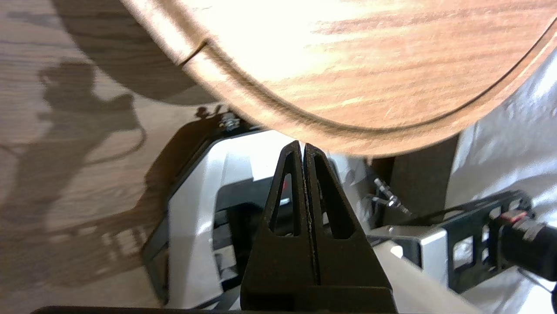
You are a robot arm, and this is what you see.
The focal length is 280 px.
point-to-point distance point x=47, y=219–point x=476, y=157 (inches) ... 40.0
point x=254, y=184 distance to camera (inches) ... 23.3
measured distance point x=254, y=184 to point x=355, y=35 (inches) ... 17.5
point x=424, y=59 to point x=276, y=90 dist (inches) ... 4.4
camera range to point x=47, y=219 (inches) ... 27.6
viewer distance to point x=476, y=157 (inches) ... 22.9
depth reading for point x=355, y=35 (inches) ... 6.9
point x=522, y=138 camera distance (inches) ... 20.7
